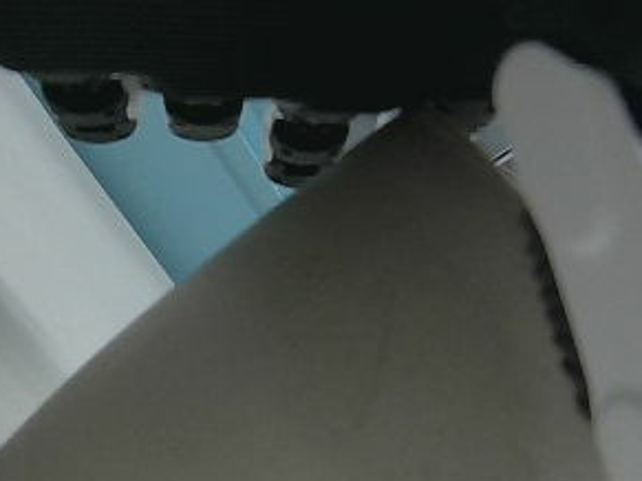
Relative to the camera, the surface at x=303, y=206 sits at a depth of 129 millimeters.
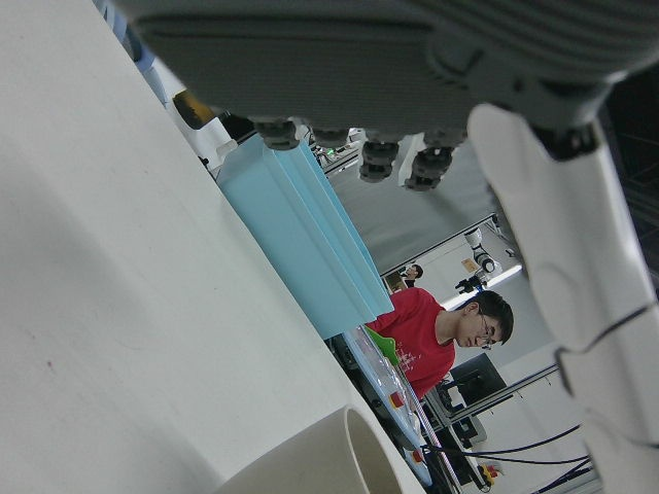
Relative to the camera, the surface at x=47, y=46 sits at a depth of 386 millimeters.
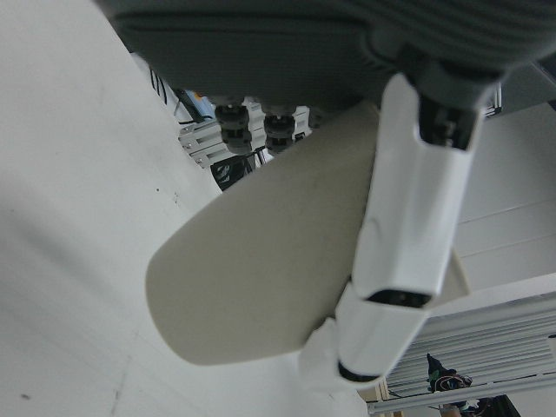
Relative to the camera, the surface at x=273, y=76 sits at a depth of 86 millimeters.
